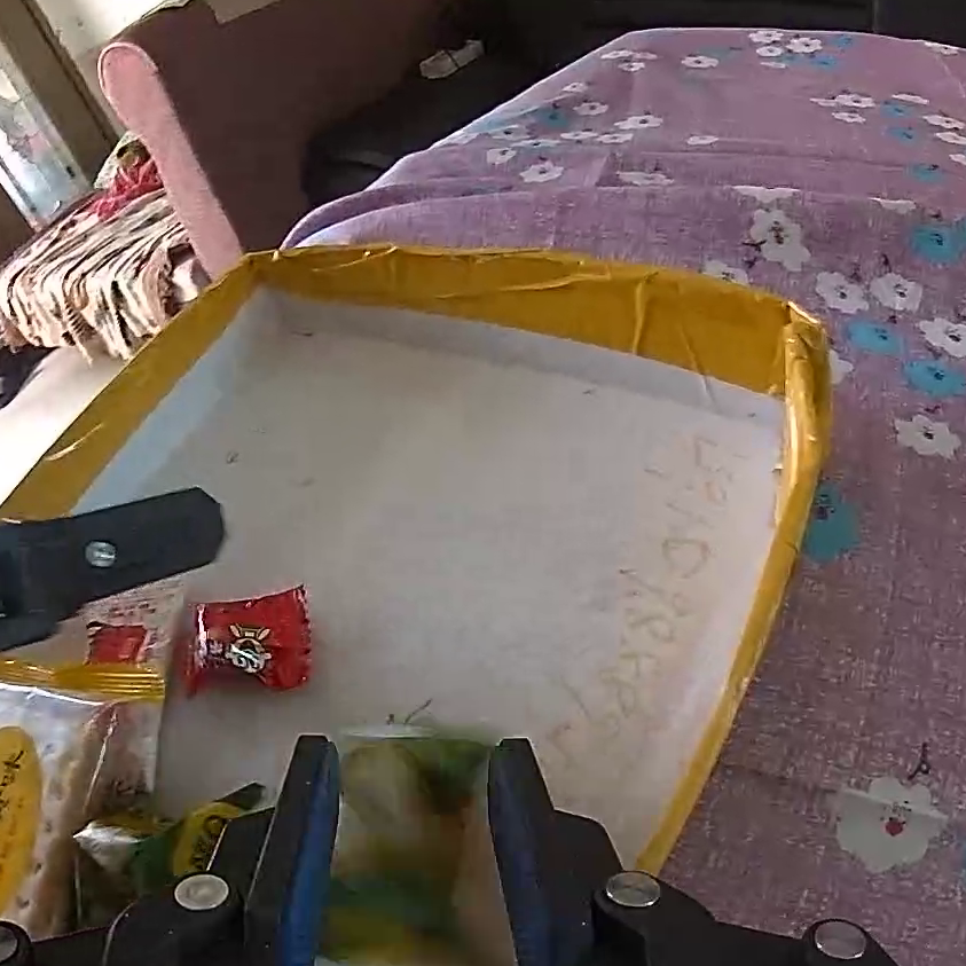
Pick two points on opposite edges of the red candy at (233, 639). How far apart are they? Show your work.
Physical size ≈ 3.4 cm
Opposite edges: (191, 639), (311, 639)
Size in the image = 311 - 191 = 120 px
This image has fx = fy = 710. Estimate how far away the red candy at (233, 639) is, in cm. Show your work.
Distance from the camera = focal length · physical size / size in the image = 710 · 3.4 / 120 = 20.1 cm
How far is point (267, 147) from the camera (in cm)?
112.4
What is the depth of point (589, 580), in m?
0.176
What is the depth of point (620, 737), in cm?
15.0
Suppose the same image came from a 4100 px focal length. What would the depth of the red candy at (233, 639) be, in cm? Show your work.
Distance from the camera = focal length · physical size / size in the image = 4100 · 3.4 / 120 = 116.2 cm
